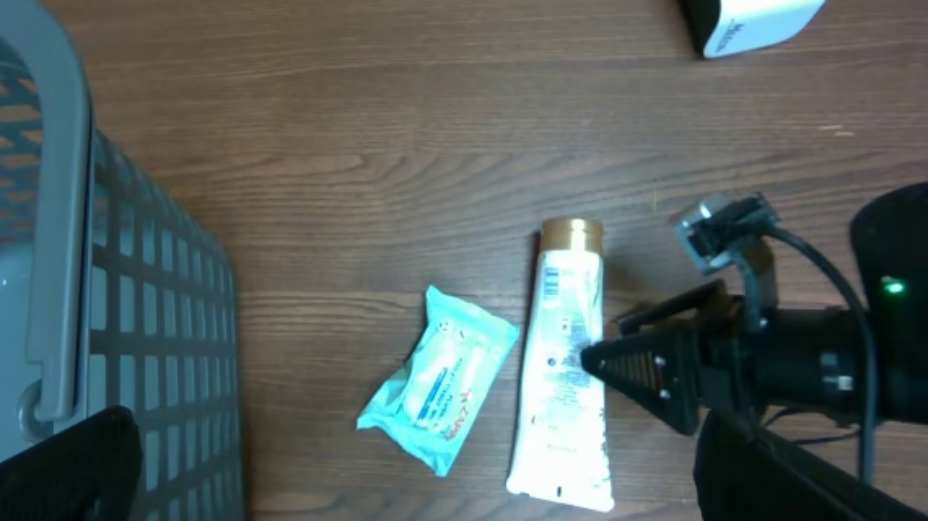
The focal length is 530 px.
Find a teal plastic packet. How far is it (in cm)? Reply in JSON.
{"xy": [424, 406], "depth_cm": 39.8}
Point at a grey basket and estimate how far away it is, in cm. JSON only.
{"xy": [61, 316], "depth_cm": 16.8}
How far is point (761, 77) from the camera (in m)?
0.465
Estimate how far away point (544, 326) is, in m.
0.408
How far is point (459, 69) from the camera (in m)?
0.486
